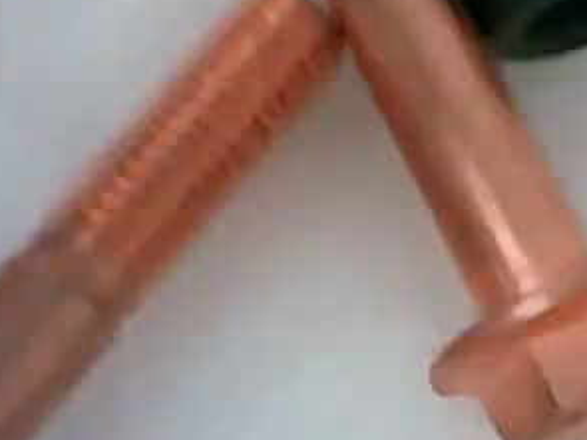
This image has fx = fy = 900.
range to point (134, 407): 0.178 metres.
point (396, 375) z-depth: 0.171 metres.
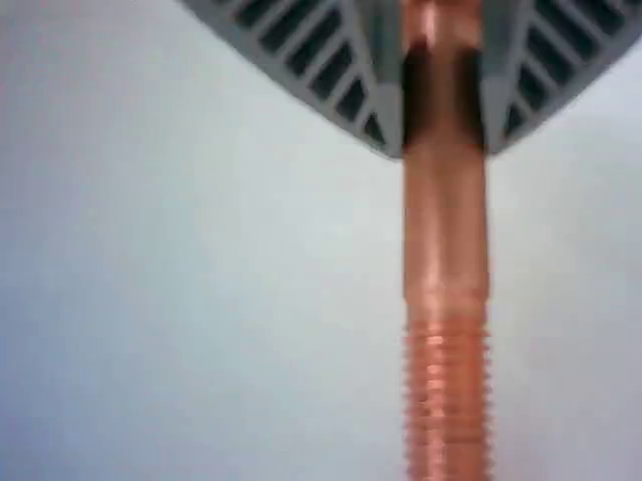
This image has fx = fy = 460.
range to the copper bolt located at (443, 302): 0.076 metres.
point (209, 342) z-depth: 0.171 metres.
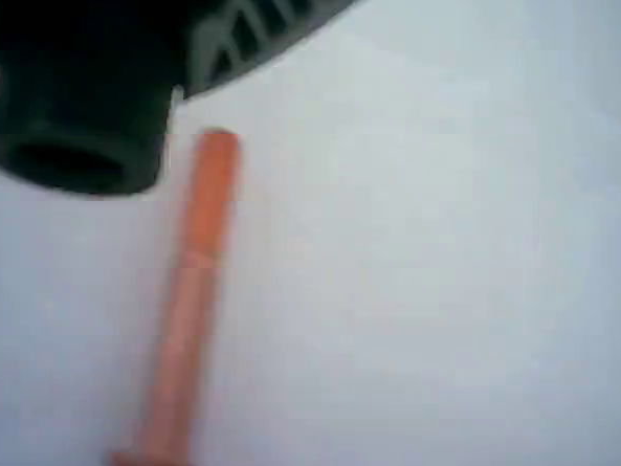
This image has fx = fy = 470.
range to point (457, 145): 0.213 metres.
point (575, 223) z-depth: 0.212 metres.
